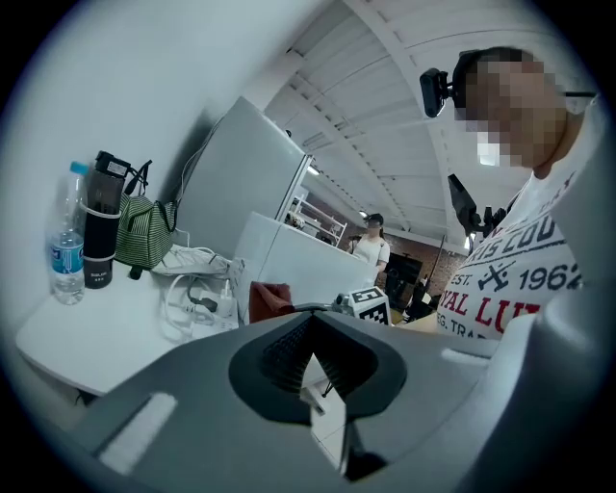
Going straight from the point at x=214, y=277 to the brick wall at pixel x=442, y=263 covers seventeen feet.
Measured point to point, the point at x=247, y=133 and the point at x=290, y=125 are nine feet apart.
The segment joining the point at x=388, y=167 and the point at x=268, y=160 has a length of nine feet.
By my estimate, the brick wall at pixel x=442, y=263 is eleven feet from the camera.
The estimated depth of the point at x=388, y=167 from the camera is eight feet.
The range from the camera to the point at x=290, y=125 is eight feet.
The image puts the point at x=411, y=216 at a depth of thirteen feet.
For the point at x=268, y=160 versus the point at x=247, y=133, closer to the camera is the point at x=247, y=133.
